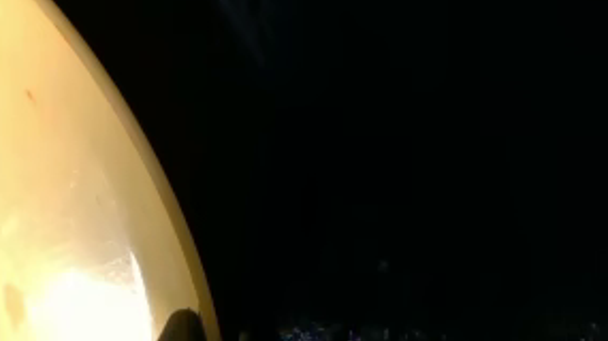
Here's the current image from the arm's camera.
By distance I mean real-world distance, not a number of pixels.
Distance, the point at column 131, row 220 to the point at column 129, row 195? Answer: ~0.4 cm.
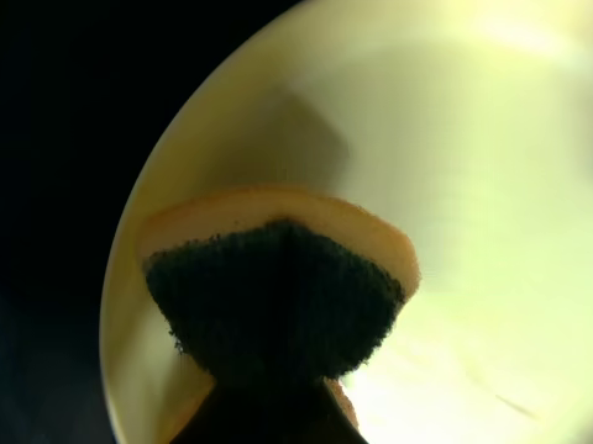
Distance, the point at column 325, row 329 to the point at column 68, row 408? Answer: ~8.6 cm.
